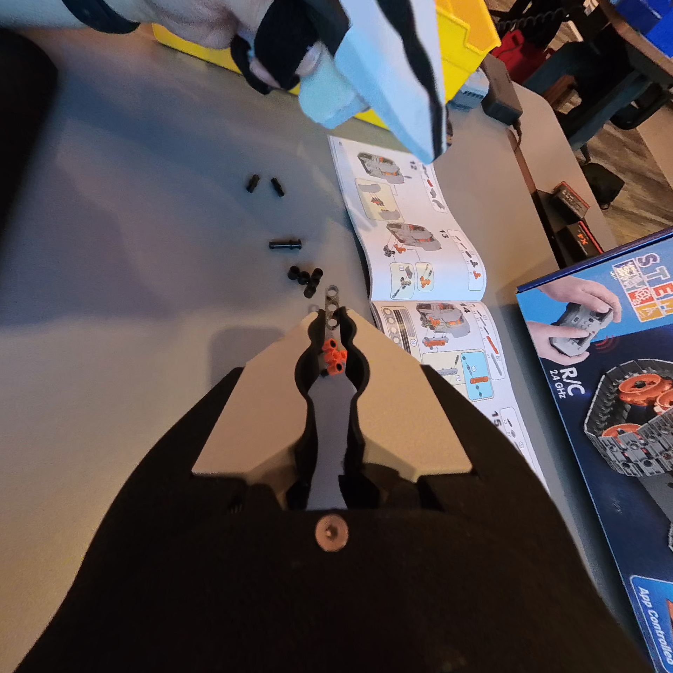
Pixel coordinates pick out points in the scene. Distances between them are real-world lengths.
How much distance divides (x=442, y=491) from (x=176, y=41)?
362mm

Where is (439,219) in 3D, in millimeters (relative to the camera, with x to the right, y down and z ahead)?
(106, -120, 289)

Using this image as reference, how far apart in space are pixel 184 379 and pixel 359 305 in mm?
133

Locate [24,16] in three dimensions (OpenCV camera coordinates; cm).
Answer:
(-18.1, -18.6, 16.4)

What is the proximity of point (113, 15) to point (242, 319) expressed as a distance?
0.182 metres

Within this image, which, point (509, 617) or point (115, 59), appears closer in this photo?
point (509, 617)

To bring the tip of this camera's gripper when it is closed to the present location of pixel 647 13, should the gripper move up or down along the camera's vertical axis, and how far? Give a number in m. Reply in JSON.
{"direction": "up", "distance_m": 1.395}

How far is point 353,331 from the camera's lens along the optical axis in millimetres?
114

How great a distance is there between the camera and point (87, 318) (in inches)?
6.07

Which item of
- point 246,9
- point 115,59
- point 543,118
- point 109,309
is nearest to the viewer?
point 246,9

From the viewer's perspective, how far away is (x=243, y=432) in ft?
0.239

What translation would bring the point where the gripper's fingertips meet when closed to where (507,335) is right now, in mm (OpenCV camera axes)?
(169, 12, 123)

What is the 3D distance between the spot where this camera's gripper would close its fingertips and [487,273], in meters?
0.222

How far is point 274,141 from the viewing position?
0.250m

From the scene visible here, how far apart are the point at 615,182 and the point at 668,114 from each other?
15.032 feet

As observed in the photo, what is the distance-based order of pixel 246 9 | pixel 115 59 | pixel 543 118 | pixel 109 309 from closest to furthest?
pixel 246 9
pixel 109 309
pixel 115 59
pixel 543 118

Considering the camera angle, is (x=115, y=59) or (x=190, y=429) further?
(x=115, y=59)

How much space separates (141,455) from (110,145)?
0.669 feet

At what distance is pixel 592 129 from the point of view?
69.60 inches

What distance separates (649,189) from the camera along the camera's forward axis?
2928mm

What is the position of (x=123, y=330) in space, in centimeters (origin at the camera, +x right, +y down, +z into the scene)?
(-11.9, -0.3, 15.8)

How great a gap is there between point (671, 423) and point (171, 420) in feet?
1.040

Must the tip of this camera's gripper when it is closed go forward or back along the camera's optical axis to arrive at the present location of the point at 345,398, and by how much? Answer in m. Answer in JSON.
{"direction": "forward", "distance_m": 0.040}

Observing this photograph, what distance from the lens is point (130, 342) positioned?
0.158m

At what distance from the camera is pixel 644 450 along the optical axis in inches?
7.77

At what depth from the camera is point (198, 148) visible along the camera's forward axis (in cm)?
21.8

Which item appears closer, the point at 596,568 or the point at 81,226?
the point at 81,226
